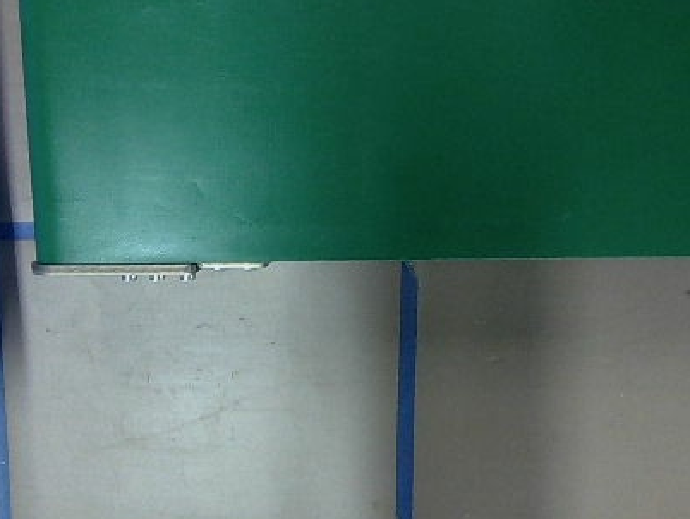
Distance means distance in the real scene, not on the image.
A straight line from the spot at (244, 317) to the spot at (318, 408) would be seventy millimetres long.
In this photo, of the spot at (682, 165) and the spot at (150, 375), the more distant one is the spot at (150, 375).
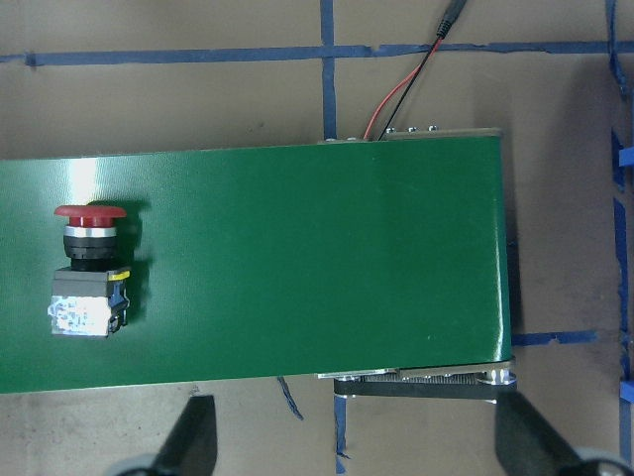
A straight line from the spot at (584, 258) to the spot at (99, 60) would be four hundred twenty-eight millimetres long.
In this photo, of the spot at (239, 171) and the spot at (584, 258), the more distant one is the spot at (584, 258).
